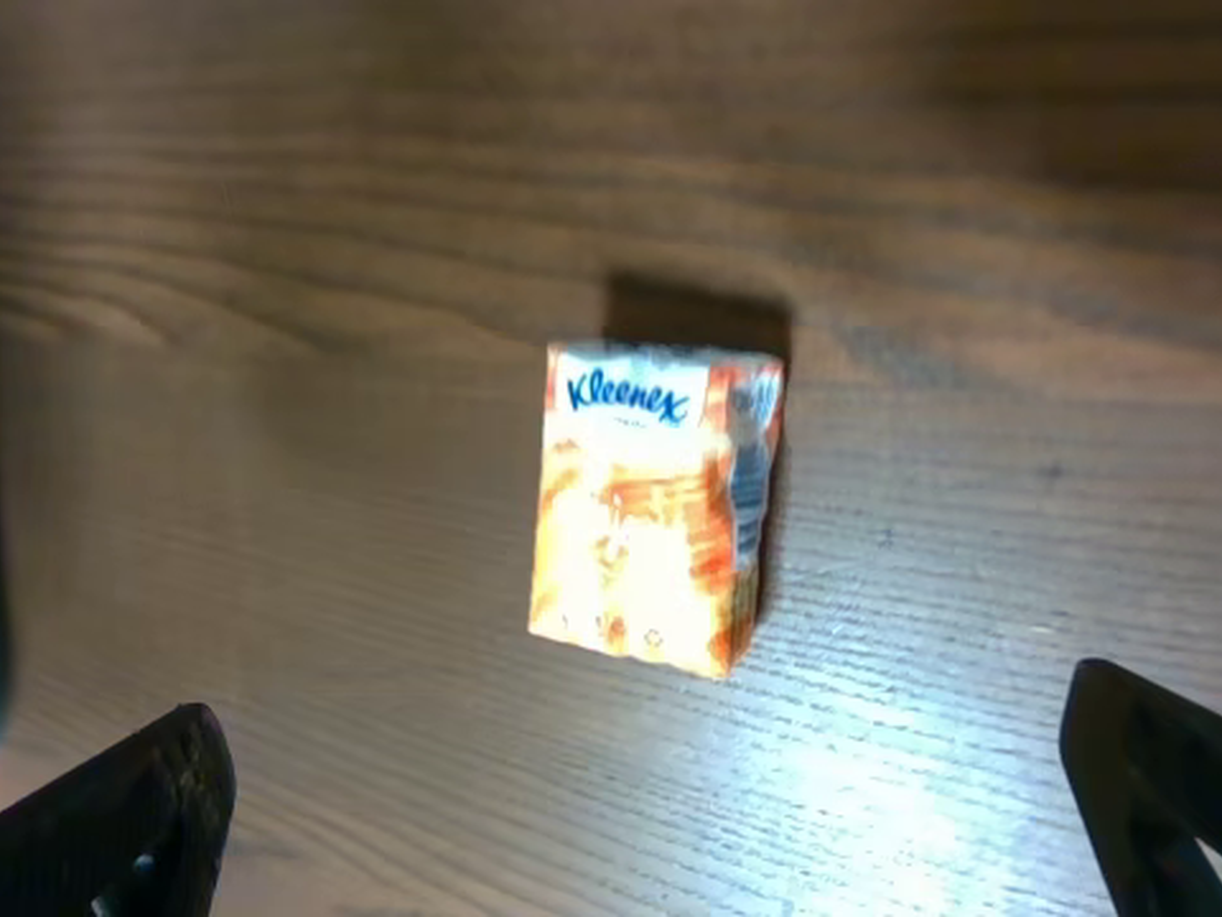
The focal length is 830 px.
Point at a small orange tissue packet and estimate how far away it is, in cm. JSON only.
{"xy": [660, 411], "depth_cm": 18.0}
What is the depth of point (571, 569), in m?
0.199
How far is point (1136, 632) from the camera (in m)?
0.175
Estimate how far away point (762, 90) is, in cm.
19.6
